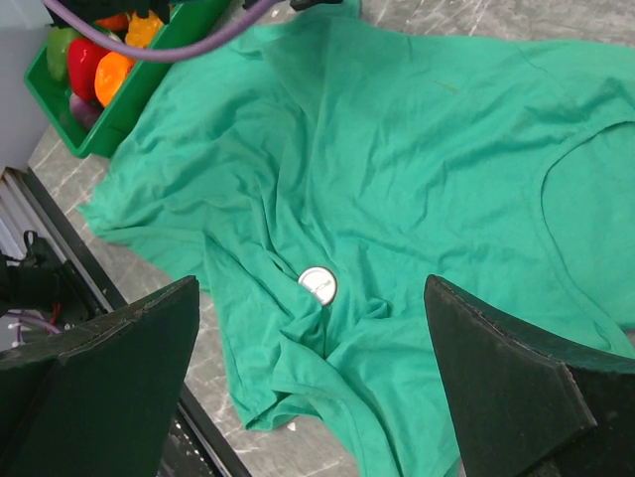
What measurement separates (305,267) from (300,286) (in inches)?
0.87

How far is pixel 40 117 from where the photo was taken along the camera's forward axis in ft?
2.30

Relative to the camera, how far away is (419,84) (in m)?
0.39

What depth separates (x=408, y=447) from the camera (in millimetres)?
342

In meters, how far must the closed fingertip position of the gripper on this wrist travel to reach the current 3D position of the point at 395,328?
0.21

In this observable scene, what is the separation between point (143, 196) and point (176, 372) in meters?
0.46

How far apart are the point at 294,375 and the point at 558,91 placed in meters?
0.34

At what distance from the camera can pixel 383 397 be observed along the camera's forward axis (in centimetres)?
36.0

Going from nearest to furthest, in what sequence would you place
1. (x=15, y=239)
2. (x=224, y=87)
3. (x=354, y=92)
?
(x=354, y=92) → (x=224, y=87) → (x=15, y=239)

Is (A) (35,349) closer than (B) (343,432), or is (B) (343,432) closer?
(A) (35,349)

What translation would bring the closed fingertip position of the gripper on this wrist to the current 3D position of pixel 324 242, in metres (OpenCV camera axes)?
(0.005, -0.012, 0.257)

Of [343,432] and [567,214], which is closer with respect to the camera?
[567,214]

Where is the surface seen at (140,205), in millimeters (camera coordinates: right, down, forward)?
(-254, -43, 532)

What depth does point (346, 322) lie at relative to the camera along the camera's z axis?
390 millimetres

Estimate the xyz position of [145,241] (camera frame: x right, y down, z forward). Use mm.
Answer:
(-243, 7, 524)

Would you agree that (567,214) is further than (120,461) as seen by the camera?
Yes

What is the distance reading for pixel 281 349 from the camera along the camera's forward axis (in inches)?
14.51

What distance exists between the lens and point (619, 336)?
0.903 feet

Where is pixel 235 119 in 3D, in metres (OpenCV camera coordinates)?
(-0.114, -0.149, 0.497)

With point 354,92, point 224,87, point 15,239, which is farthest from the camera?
point 15,239

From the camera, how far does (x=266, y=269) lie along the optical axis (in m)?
0.43

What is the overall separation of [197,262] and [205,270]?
26mm

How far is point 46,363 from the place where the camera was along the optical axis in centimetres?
7.0

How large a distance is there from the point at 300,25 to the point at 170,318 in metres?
0.43

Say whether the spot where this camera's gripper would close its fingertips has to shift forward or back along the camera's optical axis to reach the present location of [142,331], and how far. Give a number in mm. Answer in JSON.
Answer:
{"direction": "back", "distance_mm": 47}

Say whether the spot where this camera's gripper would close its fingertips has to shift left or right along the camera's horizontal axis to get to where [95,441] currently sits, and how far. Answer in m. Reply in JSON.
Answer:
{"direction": "left", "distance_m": 0.044}

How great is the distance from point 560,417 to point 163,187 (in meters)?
0.53
